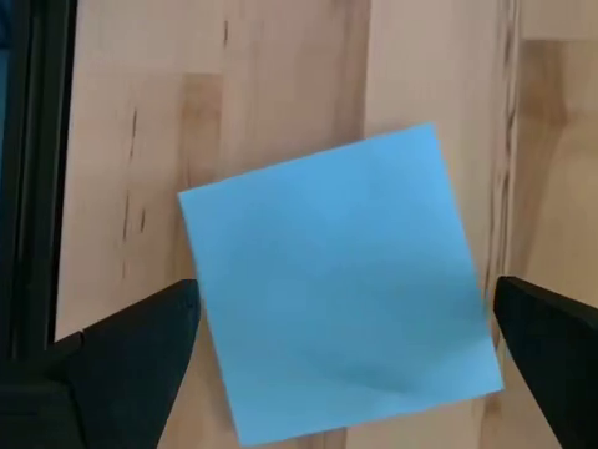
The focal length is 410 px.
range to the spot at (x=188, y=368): 12.5 cm
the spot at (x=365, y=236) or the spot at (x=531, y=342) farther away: The spot at (x=365, y=236)
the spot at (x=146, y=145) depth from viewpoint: 12.8 cm
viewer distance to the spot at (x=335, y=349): 11.1 cm
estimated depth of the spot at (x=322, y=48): 12.1 cm
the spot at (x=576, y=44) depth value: 11.1 cm
